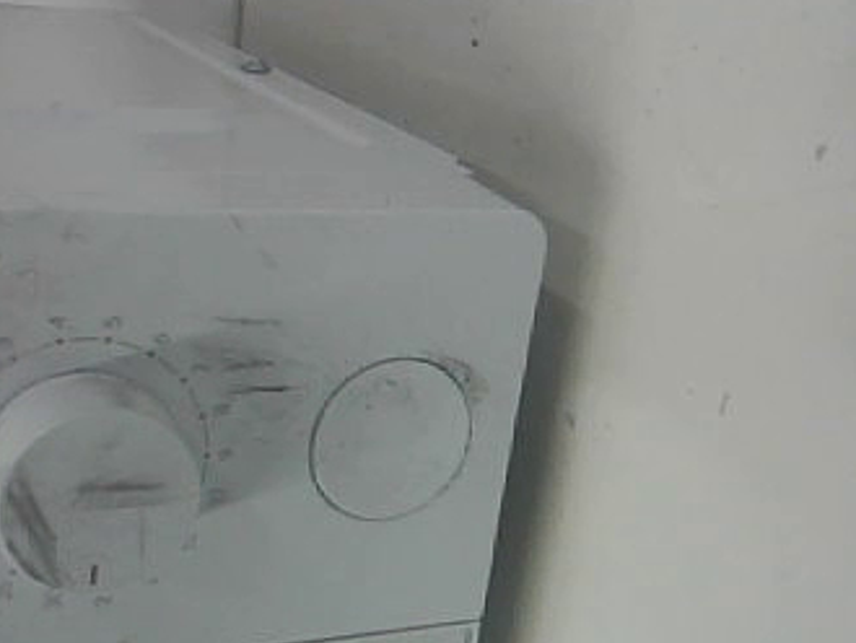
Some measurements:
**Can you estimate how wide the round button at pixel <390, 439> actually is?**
1.4 inches.

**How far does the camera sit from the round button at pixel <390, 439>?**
10.2 inches.

